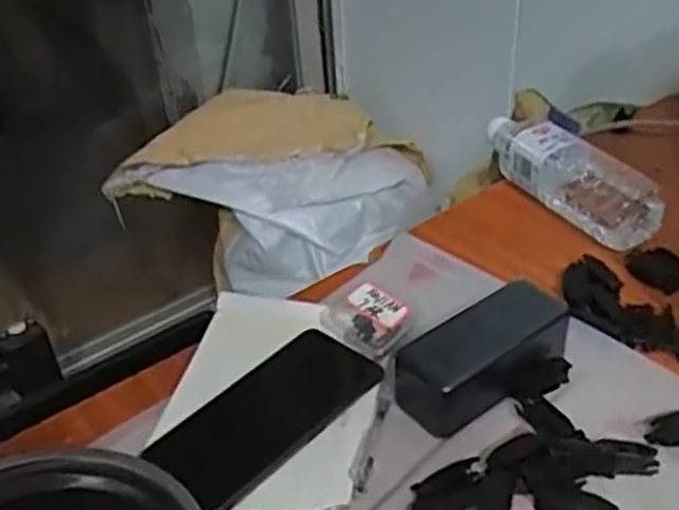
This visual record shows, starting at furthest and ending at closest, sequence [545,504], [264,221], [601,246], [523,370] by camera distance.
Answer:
[264,221] → [601,246] → [523,370] → [545,504]

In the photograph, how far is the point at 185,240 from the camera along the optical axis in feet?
4.410

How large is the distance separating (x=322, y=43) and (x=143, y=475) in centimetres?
99.0

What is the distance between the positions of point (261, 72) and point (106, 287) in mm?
502

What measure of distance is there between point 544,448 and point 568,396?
65mm

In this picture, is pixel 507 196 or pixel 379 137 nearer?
pixel 507 196

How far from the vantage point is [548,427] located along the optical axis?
513mm

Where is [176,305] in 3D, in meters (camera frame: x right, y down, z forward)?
(-0.297, 0.091, 1.436)

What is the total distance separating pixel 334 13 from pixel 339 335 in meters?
0.868

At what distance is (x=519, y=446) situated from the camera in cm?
50.6

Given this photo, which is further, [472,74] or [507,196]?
[472,74]

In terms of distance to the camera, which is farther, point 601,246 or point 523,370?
point 601,246

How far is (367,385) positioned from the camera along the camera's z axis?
1.834 ft

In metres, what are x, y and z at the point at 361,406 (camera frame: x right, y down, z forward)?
(0.015, 0.105, 0.545)

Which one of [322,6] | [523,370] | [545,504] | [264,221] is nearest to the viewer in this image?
[545,504]

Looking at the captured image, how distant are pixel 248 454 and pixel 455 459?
0.137 metres

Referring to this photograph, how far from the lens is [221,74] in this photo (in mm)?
1455

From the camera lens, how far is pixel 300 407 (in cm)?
54.5

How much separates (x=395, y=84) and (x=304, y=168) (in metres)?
0.319

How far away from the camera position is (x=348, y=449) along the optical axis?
1.699 ft

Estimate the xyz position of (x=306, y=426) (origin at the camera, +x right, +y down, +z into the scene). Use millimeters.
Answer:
(-22, 116, 531)

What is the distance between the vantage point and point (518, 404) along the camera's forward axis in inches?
21.25

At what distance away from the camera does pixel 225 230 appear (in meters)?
1.293
